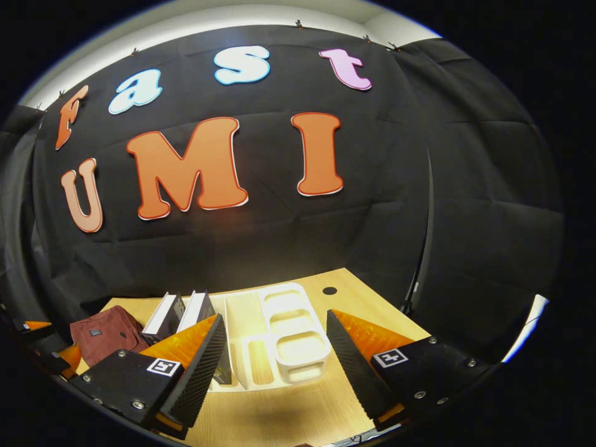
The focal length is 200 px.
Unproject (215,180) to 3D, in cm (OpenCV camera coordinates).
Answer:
(-23.7, -14.6, 53.8)

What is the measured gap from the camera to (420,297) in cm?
83.4

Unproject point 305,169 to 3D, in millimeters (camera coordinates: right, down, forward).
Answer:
(29, -196, 619)

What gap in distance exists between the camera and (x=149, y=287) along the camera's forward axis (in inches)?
23.49

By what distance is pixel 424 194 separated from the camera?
2.607ft

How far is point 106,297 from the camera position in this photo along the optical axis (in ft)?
1.69

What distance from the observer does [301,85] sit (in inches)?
20.75

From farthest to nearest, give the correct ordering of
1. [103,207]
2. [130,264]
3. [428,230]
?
1. [428,230]
2. [130,264]
3. [103,207]

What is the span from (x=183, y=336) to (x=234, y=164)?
543 mm

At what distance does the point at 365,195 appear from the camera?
726 millimetres

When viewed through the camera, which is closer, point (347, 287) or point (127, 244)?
point (127, 244)

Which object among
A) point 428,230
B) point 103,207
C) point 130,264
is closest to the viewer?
point 103,207

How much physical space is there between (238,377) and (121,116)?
3.117ft

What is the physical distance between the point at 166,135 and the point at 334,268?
0.85 meters

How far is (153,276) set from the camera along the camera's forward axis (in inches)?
23.02

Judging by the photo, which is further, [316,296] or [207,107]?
[316,296]

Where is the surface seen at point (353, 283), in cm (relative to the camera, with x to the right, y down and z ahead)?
(22.9, 26.6, 74.6)

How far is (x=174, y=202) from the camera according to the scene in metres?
0.51

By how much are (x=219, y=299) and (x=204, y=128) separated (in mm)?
536

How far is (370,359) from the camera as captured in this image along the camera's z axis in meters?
0.07

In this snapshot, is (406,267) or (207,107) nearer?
(207,107)

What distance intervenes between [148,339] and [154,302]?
0.53 meters

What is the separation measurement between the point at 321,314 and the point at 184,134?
29.84 inches
